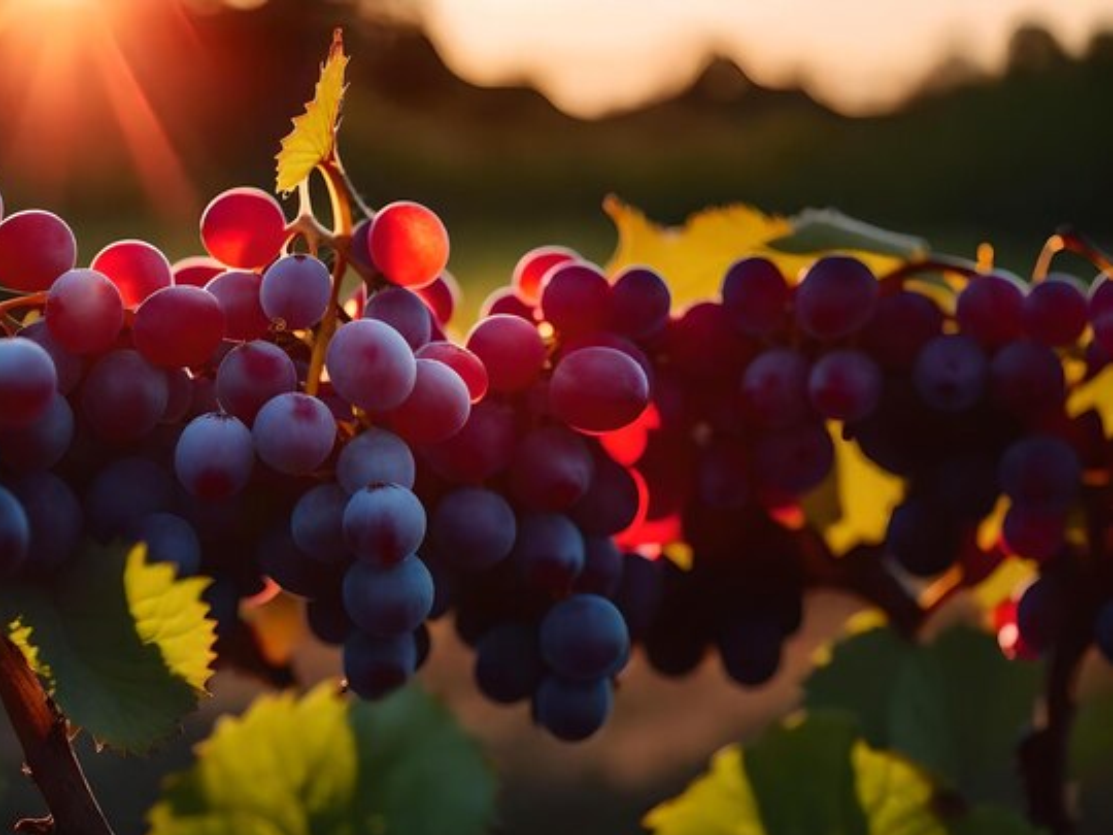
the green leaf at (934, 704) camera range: 0.555 metres
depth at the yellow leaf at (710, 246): 0.606 metres
